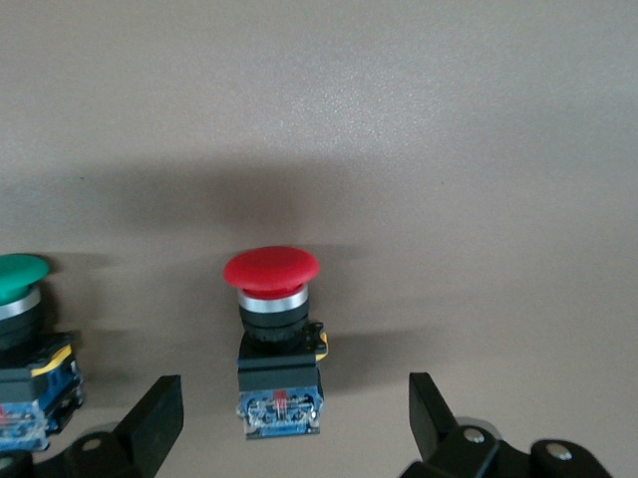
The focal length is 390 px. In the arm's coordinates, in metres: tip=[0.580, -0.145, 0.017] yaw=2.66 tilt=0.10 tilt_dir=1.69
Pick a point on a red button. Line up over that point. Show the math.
Red button: pixel (272, 335)
Going straight down, the gripper lands at: (295, 380)
Error right in the picture ≈ -0.009 m
Error up in the picture ≈ 0.021 m
Picture right, in the arm's axes = (cos(yaw), sin(yaw)) = (cos(2.66), sin(2.66)) = (-0.886, 0.463)
Picture up, in the arm's axes = (-sin(yaw), cos(yaw)) = (-0.463, -0.886)
Move = error right * picture right + error up * picture up = -0.009 * (-0.886, 0.463) + 0.021 * (-0.463, -0.886) = (-0.002, -0.023) m
Goal = tip + move = (0.580, -0.145) + (-0.002, -0.023) = (0.578, -0.168) m
Distance to move = sqrt((-0.002)^2 + (-0.023)^2) = 0.023 m
Lined up before moving (within 0.02 m)? 0.023 >= 0.02, so no
